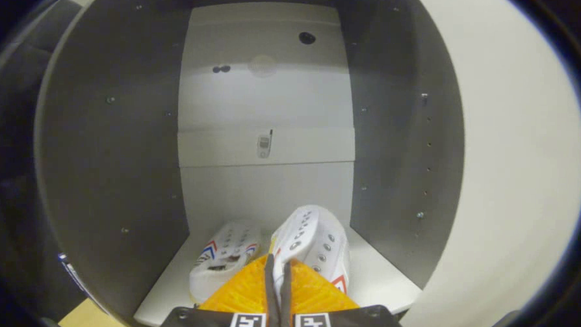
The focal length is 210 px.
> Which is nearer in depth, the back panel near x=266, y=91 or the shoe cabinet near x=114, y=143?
It's the shoe cabinet.
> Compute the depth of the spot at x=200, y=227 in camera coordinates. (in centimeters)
39.1 centimeters from the camera.
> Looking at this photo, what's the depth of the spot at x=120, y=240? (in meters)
Depth: 0.155 meters.
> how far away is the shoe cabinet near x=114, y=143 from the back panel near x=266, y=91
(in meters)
They're about 0.291 meters apart.
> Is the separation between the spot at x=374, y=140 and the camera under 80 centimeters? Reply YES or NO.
YES.
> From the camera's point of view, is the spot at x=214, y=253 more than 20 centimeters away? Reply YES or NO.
YES.
